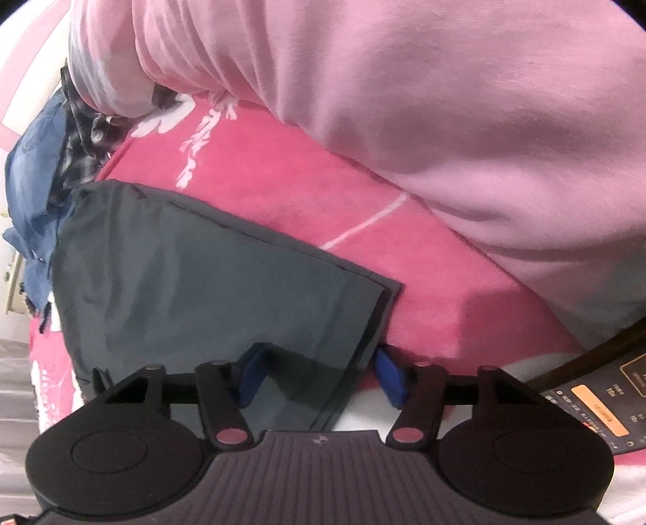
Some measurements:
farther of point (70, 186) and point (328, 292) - point (70, 186)
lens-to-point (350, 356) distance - 14cm
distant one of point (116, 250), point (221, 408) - point (116, 250)
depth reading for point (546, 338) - 11cm
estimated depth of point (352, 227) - 15cm
